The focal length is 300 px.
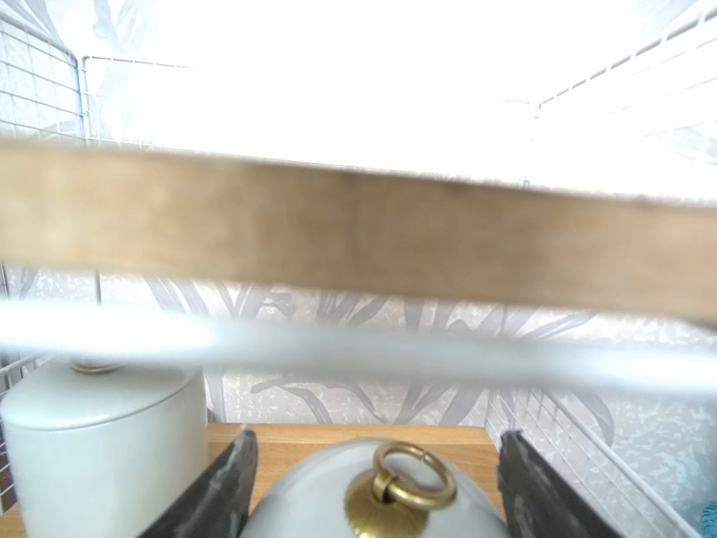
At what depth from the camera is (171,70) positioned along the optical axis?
42.0cm

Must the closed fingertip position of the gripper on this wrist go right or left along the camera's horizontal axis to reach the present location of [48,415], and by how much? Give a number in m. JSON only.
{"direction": "left", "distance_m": 0.128}

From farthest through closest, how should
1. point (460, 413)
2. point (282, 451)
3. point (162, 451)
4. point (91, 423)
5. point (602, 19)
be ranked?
point (460, 413) → point (602, 19) → point (282, 451) → point (162, 451) → point (91, 423)

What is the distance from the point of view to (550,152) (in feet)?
1.117

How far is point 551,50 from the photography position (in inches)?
12.66

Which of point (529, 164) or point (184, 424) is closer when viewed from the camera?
point (184, 424)

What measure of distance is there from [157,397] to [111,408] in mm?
17

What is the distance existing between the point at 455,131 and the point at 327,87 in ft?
0.543

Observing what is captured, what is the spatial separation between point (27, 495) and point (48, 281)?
1.785ft

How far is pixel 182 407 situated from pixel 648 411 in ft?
1.705

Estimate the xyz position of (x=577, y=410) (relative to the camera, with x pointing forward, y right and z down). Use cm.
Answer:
(38.6, 29.5, 17.7)

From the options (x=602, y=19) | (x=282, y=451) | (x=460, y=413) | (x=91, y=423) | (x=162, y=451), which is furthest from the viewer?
(x=460, y=413)

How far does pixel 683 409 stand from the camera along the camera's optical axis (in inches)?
14.01

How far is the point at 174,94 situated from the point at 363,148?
269 mm

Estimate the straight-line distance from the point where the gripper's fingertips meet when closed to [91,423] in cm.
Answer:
12.0

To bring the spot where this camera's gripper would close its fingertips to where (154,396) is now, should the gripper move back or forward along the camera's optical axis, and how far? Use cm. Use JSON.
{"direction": "forward", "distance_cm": 5.1}

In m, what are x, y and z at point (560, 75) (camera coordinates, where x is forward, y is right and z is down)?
(0.324, 0.225, -0.200)

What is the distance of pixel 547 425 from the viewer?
397 millimetres

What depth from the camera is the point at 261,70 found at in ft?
1.294

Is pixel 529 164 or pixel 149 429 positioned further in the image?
pixel 529 164

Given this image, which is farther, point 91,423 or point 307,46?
point 307,46

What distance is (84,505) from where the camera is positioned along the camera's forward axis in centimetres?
13.4

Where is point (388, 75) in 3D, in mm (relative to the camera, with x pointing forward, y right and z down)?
(363, 37, -217)

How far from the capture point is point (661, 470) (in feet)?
1.222

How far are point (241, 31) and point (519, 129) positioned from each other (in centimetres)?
36.0

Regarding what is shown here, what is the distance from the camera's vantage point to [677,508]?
0.372 meters

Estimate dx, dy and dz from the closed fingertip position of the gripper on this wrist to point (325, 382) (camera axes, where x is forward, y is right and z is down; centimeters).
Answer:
(36.3, -5.5, 10.7)
